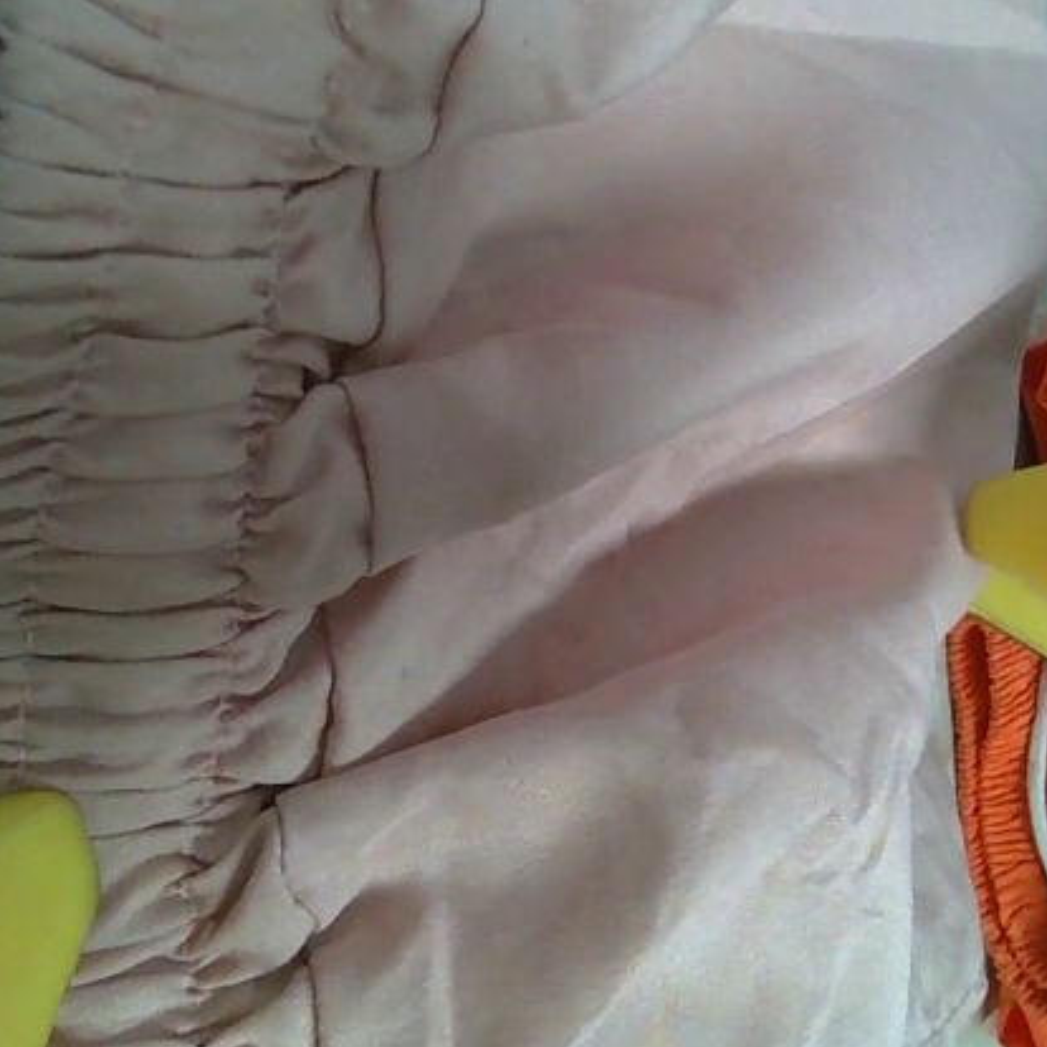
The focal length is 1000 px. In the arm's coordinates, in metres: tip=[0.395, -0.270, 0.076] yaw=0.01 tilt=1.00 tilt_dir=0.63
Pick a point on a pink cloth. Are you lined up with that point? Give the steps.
Pink cloth: at (469, 289)
Where the gripper would land, going straight down: (324, 789)
Error right in the image ≈ 0.020 m
Error up in the image ≈ 0.064 m
Image right, in the arm's axes = (cos(yaw), sin(yaw)) = (cos(0.01), sin(0.01)) = (1.000, 0.010)
Image up, in the arm's axes = (-sin(yaw), cos(yaw)) = (-0.010, 1.000)
Move = error right × image right + error up × image up = 0.020 × (1.000, 0.010) + 0.064 × (-0.010, 1.000) = (0.019, 0.064) m
Goal = tip + move = (0.395, -0.270) + (0.019, 0.064) = (0.414, -0.206) m
Length of the move = √(0.019² + 0.064²) = 0.067 m
Lined up (within 0.02 m)? 0.067 ≥ 0.02, so no
